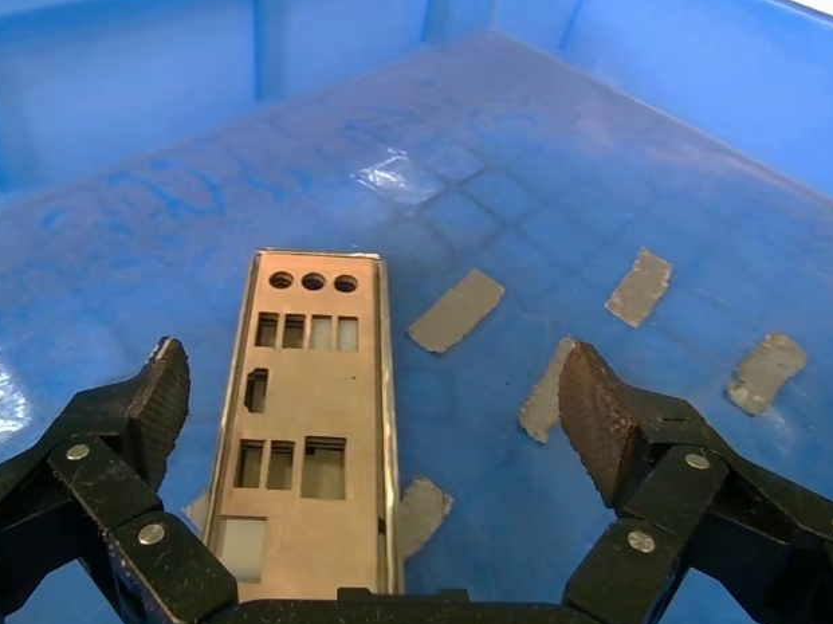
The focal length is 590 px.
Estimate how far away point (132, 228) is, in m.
0.23
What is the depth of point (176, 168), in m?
0.26
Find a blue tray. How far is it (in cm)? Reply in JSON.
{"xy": [113, 227], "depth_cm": 22.8}
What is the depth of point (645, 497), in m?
0.09
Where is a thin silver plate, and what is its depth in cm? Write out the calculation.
Position in the image: (310, 416)
Edges: (221, 427), (395, 418)
Size in pixels = √((395 − 221)² + (427 − 418)²) = 174 px
Physical size ≈ 5.0 cm
Depth = focal length × physical size / size in pixels = 590 × 5.0 / 174 = 17.0 cm
